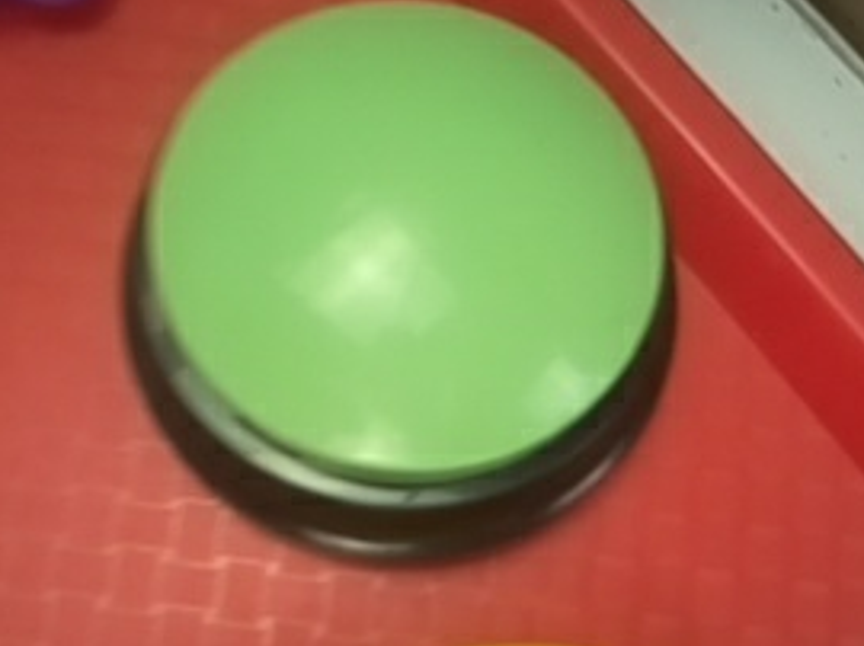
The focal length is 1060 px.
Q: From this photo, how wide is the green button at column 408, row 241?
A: Around 0.068 meters, I'd say.
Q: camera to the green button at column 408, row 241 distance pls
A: Somewhere near 0.138 meters.
